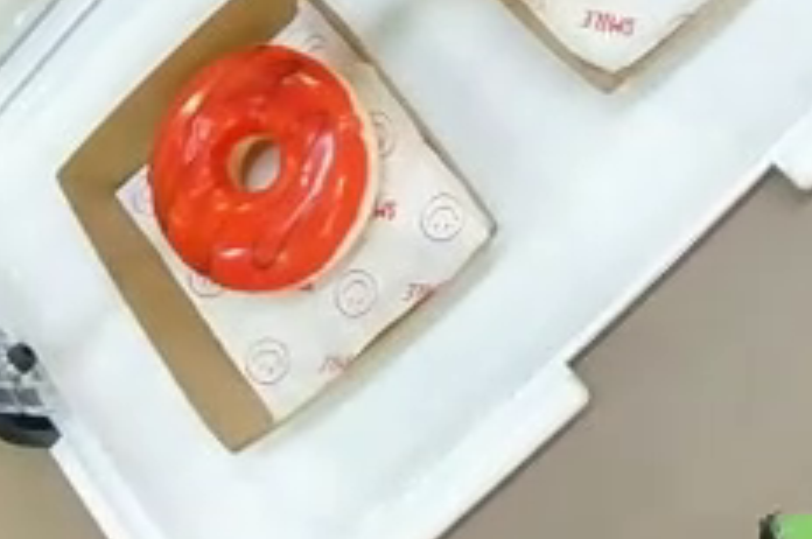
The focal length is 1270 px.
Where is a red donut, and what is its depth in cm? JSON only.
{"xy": [250, 229], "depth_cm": 46.8}
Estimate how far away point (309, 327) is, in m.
0.474
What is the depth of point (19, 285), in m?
0.523
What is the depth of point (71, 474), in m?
0.498
